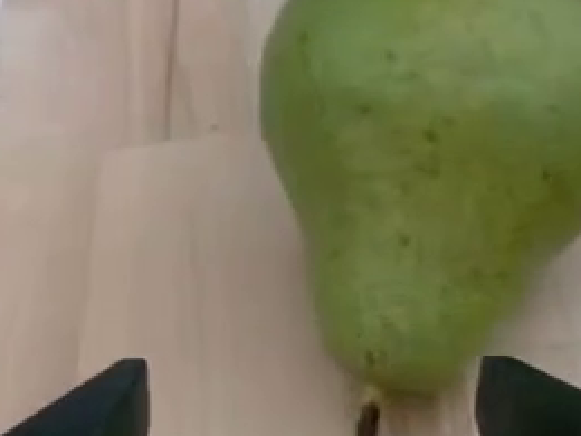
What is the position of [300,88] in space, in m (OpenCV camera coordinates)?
(0.002, -0.026, 0.146)

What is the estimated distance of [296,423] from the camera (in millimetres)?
164

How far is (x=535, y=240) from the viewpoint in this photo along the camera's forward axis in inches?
5.70

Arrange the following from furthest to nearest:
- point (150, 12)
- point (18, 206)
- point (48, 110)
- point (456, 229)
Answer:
point (150, 12) → point (48, 110) → point (18, 206) → point (456, 229)

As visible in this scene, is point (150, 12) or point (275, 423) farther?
point (150, 12)

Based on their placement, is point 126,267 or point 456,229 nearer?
point 456,229

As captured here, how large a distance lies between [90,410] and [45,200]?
141 millimetres

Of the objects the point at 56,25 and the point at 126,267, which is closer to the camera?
the point at 126,267

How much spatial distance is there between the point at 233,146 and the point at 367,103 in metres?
0.084

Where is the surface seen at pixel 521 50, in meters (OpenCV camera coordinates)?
(0.041, -0.030, 0.135)

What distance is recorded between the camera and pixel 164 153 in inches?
8.57

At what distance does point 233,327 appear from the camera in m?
0.180

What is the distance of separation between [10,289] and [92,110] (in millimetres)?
67

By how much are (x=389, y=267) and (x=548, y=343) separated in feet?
0.175

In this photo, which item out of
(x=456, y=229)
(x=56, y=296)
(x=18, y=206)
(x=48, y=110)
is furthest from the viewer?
(x=48, y=110)

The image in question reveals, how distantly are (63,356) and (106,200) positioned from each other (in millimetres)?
50

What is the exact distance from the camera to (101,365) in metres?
0.177

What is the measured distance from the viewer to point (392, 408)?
0.539 ft

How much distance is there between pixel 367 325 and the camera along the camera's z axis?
0.143 metres

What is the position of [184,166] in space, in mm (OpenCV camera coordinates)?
(-32, -15, 213)

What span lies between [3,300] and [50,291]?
0.044ft

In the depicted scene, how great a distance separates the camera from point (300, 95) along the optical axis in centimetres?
14.6

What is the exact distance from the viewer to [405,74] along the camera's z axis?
0.446 feet
